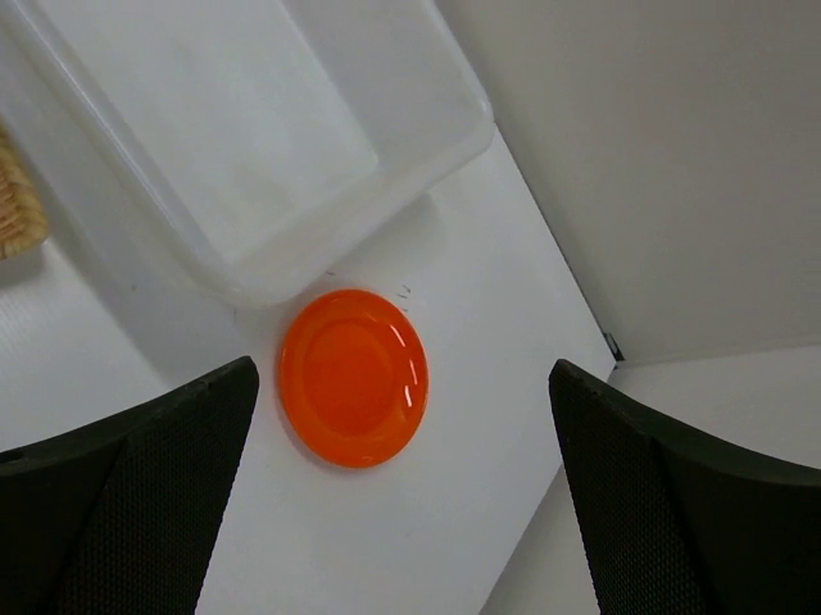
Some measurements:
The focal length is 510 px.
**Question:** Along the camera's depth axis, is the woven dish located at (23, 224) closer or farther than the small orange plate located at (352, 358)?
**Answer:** Closer

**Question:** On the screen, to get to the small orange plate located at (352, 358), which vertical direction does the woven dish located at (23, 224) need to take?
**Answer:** Down

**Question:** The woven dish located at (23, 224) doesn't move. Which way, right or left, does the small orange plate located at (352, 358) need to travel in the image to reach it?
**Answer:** Left

